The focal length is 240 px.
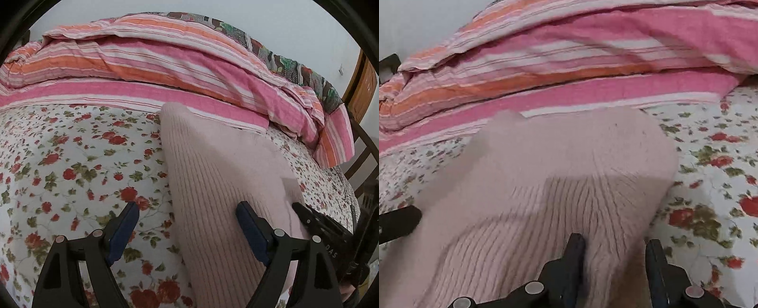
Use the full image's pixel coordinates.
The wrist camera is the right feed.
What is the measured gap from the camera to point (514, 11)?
1.267ft

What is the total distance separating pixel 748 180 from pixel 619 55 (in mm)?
268

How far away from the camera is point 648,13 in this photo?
0.293 meters

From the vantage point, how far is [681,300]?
0.063 metres

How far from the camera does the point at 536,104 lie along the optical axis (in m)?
0.392

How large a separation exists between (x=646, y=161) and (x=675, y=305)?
0.370ft

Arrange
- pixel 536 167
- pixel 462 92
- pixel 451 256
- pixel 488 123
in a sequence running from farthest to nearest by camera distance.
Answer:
pixel 462 92
pixel 488 123
pixel 536 167
pixel 451 256

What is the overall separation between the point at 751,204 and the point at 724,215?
2.4 cm

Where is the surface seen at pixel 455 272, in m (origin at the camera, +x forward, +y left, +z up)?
(0.114, 0.067, -0.062)

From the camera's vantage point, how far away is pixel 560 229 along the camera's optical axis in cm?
12.8

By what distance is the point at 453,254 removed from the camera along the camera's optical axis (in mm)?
124

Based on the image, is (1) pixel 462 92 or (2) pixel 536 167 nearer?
(2) pixel 536 167

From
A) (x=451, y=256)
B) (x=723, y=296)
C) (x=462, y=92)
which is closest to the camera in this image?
(x=723, y=296)

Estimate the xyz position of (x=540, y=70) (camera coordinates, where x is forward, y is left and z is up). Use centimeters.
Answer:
(40.1, 5.2, 14.4)

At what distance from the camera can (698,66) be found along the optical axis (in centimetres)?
30.7

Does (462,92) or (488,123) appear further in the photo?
(462,92)

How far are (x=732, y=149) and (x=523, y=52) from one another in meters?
0.352

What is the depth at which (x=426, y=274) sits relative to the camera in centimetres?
11.7

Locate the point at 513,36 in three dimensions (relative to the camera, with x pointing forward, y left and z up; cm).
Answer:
(39.1, 10.6, 21.0)

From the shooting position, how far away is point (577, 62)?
37.4 centimetres

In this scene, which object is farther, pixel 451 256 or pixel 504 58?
pixel 504 58

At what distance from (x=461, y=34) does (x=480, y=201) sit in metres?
0.440

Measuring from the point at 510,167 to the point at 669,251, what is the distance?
139 mm
